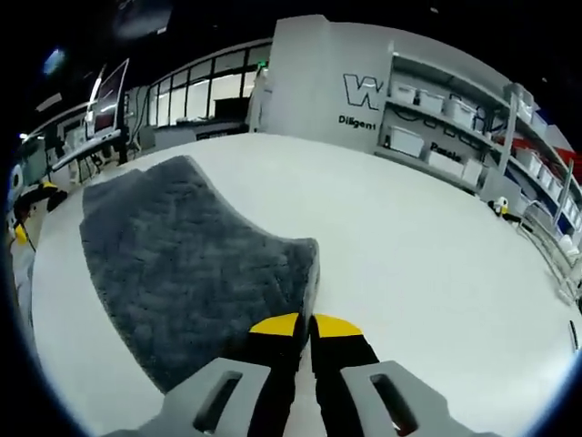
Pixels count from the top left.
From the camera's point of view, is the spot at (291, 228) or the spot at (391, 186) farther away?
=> the spot at (391, 186)
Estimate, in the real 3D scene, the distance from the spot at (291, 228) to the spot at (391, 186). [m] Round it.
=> 0.4 m
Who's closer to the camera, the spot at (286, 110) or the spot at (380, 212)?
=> the spot at (380, 212)
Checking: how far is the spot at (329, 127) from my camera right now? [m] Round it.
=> 2.4 m
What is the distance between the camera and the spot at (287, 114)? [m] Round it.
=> 2.4 m
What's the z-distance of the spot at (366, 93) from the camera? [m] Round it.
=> 2.0 m
